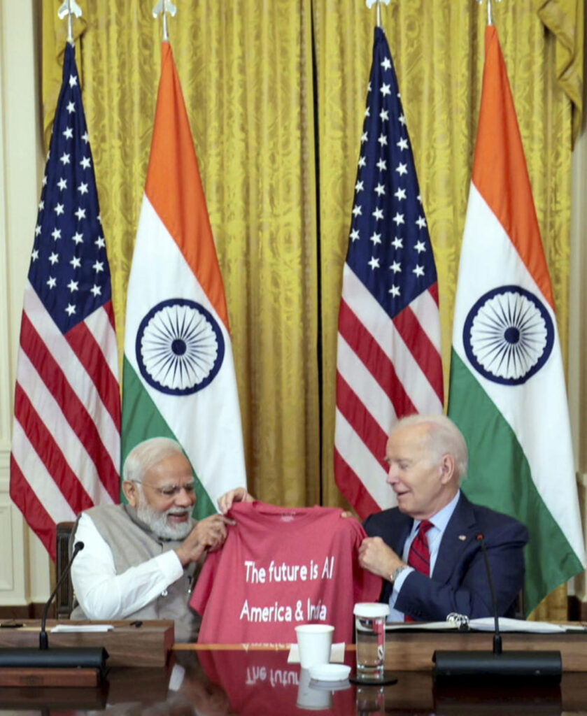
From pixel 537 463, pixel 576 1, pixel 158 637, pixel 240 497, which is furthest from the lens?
pixel 576 1

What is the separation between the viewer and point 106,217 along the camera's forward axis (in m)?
5.35

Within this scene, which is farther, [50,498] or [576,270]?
[576,270]

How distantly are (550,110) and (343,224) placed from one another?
1.17 m

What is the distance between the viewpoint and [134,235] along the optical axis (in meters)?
5.38

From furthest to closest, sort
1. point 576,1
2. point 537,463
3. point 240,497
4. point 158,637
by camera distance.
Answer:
point 576,1, point 537,463, point 240,497, point 158,637

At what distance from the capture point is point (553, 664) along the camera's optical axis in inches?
88.7

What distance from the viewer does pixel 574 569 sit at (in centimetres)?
407

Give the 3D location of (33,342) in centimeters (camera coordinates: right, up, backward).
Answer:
(-111, 7, -454)

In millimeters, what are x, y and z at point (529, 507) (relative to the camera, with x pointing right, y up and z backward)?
(933, -591, -4203)

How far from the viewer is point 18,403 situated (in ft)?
14.8

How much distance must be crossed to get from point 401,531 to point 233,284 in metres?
2.35

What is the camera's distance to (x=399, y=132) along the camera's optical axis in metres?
4.50

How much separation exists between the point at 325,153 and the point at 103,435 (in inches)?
70.2

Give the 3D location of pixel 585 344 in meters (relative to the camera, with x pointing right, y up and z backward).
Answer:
(1.46, 0.07, -5.32)

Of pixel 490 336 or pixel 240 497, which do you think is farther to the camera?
pixel 490 336

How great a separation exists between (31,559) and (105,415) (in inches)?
44.5

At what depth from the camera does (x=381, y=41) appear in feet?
14.7

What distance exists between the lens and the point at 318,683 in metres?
2.22

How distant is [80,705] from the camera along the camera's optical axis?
213 centimetres

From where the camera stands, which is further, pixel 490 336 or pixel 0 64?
pixel 0 64

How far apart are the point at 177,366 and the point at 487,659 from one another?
2338 mm

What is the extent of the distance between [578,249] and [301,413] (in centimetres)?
162
